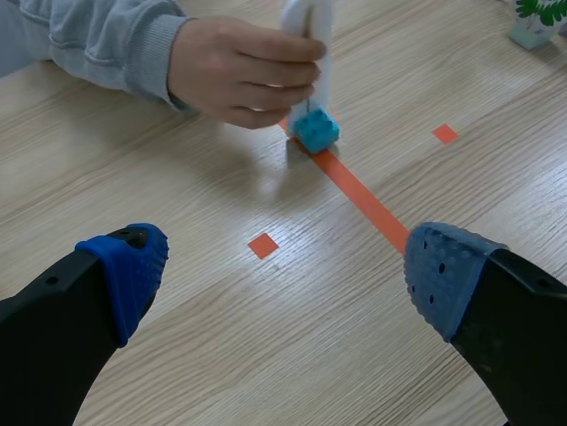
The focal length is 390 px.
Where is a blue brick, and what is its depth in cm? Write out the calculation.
Position in the image: (316, 131)
Edge pixels: (301, 142), (333, 119)
Size in pixels = √((333 − 301)² + (142 − 119)²) = 39 px
Actual size ≈ 3.6 cm
Distance from the camera = focal length × actual size ÷ size in pixels = 390 × 3.6 ÷ 39 = 36.0 cm
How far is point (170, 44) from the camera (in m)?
0.333
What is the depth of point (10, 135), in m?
0.442
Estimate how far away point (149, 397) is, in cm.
29.4
